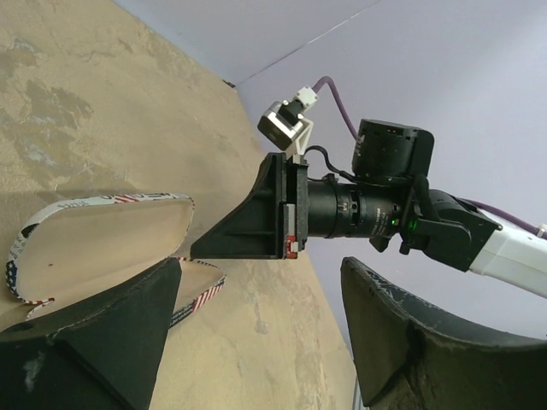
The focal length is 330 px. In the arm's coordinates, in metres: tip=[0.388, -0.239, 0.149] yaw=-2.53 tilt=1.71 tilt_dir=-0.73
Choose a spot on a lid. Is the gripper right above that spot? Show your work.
Lid: at (80, 247)
Spot straight below the gripper: (53, 359)
Error right in the image: about -0.027 m (measured in the arm's xy plane; from this camera angle, the point appears right of the landing spot)
Error up in the image: about 0.068 m
Image right, in the arm's axes = (cos(yaw), sin(yaw)) = (cos(-2.53), sin(-2.53)) = (-0.819, -0.574)
Image up, in the arm's axes = (-sin(yaw), cos(yaw)) = (0.574, -0.819)
Move = error right * image right + error up * image up = -0.027 * (-0.819, -0.574) + 0.068 * (0.574, -0.819) = (0.061, -0.040) m
Target = tip + move = (0.388, -0.239) + (0.061, -0.040) = (0.449, -0.279) m
Distance to move = sqrt(0.061^2 + (-0.040)^2) = 0.073 m
Lined up (within 0.02 m)? 0.073 >= 0.02, so no
